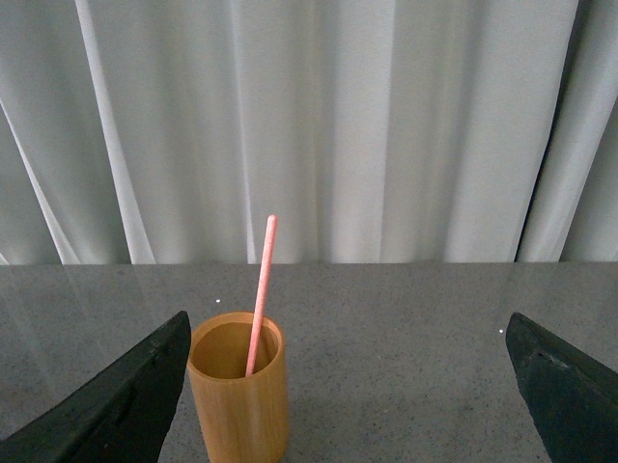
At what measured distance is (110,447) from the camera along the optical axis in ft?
0.226

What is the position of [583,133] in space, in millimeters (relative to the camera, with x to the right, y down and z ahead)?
(382, -143, 530)

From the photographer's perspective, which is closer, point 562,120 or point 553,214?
point 562,120

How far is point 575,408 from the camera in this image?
0.076 m

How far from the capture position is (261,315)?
0.329 m

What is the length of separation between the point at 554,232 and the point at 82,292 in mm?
752

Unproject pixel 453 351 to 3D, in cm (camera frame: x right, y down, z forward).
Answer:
(17.8, 14.3, 47.5)

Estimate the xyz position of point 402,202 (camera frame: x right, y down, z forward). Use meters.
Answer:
(0.143, -0.053, 0.596)

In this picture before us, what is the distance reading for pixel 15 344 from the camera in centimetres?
50.0

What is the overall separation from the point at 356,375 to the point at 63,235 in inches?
20.61

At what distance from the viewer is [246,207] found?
60.4 cm

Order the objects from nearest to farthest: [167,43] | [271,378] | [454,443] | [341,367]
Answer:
1. [271,378]
2. [454,443]
3. [341,367]
4. [167,43]

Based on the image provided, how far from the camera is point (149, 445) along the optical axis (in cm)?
8.1

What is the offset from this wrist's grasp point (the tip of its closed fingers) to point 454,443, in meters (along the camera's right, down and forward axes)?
(0.133, 0.179, 0.271)

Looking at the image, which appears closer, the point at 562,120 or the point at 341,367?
the point at 341,367

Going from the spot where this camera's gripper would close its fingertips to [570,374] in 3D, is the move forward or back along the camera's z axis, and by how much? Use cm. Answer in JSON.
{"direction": "back", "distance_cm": 2.4}

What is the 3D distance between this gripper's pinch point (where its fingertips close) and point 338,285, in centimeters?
50.2

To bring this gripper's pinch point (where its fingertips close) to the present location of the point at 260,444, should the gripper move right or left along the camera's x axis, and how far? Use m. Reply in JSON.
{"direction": "left", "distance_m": 0.050}

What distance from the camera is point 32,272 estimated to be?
0.643m

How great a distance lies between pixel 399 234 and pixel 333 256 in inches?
4.56

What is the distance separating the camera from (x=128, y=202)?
0.588 meters

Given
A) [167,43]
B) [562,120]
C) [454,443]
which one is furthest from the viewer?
[562,120]

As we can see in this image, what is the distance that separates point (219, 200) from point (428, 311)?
36.7 cm

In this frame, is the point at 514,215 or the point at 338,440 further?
the point at 514,215

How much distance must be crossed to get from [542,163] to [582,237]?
160 millimetres

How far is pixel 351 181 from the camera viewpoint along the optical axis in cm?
58.1

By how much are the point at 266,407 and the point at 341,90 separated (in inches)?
15.97
